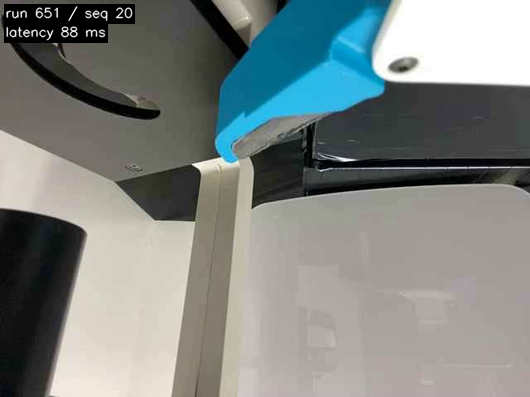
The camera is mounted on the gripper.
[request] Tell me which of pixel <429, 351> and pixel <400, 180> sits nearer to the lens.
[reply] Pixel <429, 351>
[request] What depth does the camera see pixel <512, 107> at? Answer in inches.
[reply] Approx. 8.9 inches
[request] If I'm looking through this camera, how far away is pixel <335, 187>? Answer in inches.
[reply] Approx. 14.0 inches
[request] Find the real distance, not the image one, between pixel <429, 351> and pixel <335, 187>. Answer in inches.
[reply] Approx. 6.3 inches
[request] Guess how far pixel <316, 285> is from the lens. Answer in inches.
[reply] Approx. 12.5 inches
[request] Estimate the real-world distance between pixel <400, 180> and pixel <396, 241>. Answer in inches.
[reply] Approx. 2.3 inches
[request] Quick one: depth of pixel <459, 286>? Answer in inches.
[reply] Approx. 11.3 inches
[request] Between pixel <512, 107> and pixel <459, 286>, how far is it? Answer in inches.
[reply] Approx. 5.5 inches
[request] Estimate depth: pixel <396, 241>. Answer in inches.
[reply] Approx. 12.4 inches
